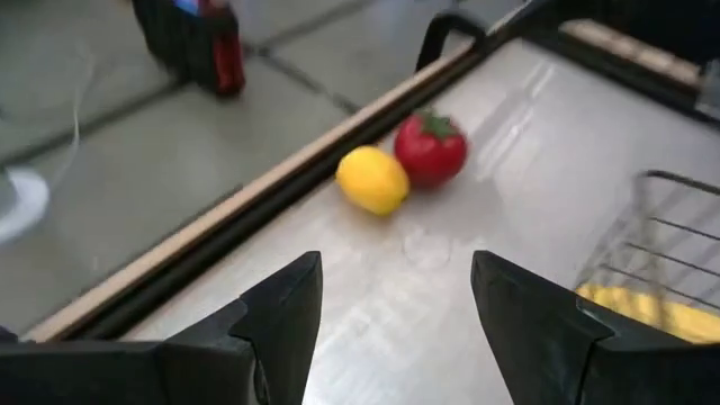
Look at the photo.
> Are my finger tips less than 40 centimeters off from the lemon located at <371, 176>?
Yes.
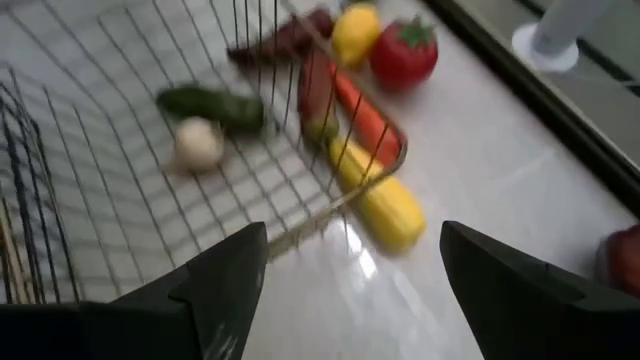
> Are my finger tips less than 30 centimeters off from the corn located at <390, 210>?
Yes.
